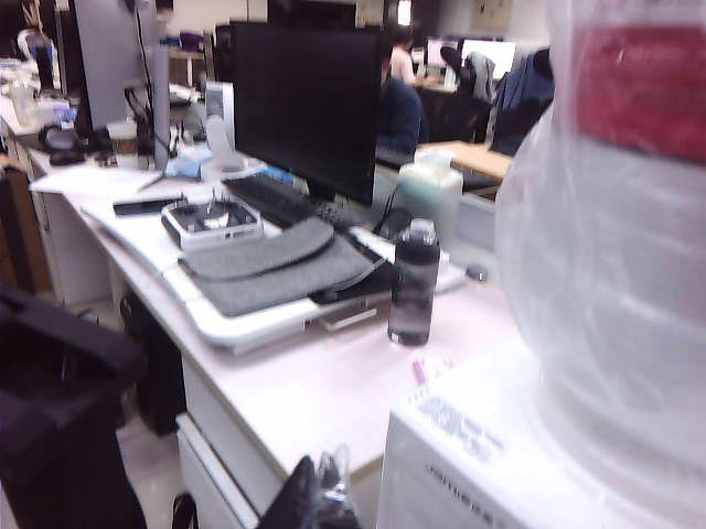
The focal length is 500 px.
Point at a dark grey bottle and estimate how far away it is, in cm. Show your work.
Position in the image: (414, 283)
Endpoints: (408, 345), (421, 219)
Span in pixels = √((421 - 408)² + (345 - 219)²) = 127 px
Real span ≈ 20.7 cm
Depth = focal length × real span / span in pixels = 500 × 20.7 / 127 = 81.5 cm
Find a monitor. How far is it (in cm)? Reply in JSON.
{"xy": [310, 105], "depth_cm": 106.2}
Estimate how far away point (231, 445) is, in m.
0.763
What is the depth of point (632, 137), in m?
0.237
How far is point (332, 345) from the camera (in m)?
0.812
